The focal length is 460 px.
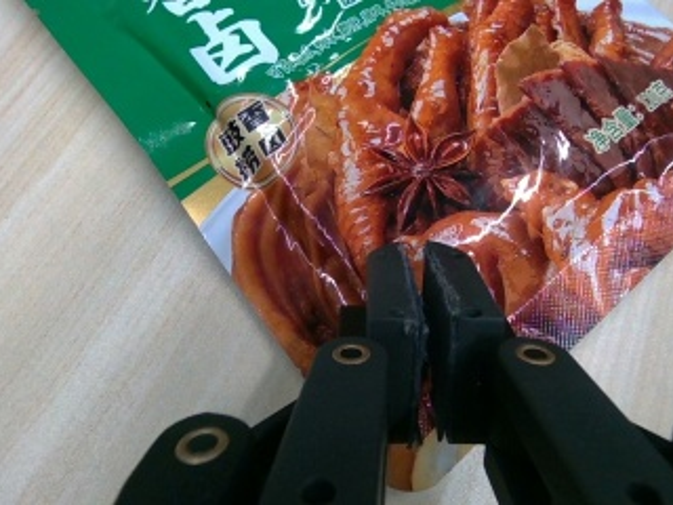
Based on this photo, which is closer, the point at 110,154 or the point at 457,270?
the point at 457,270

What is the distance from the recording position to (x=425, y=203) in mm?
116

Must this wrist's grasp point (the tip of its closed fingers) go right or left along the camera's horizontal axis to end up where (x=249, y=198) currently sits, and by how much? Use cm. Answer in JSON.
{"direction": "left", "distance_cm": 4.1}

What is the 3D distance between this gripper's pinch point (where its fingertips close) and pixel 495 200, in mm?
31

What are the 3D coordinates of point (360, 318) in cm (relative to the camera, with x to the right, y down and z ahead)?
(0.5, 1.2, 8.5)

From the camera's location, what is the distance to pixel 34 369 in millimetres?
113

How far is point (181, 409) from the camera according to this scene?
4.36 inches

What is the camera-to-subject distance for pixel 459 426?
0.075 m

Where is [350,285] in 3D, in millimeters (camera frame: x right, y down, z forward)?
(4, 8, 112)

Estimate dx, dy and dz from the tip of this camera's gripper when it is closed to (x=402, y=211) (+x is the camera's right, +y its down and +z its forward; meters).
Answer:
(-0.002, -0.018, 0.003)

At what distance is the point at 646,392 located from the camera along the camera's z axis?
11.3cm

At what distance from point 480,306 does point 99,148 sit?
0.113 m

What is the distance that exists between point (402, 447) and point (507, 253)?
0.057 m

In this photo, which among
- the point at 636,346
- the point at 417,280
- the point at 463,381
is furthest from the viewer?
the point at 636,346

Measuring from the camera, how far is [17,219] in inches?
4.91

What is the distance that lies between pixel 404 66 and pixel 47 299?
112mm

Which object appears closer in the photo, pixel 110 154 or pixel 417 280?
pixel 417 280

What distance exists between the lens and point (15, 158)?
130mm

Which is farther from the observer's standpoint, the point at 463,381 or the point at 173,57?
the point at 173,57

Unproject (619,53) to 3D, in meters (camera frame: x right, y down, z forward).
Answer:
(0.089, -0.063, 0.136)

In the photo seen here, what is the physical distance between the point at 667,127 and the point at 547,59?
4.1 cm

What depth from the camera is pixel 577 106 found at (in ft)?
0.415

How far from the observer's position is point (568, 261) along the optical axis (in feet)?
0.376

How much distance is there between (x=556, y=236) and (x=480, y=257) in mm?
22

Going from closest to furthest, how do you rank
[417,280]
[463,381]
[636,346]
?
[463,381] → [417,280] → [636,346]

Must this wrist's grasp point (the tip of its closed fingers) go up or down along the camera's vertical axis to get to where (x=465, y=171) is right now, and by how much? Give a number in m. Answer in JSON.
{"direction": "up", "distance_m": 0.029}

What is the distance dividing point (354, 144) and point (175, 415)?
8.0cm
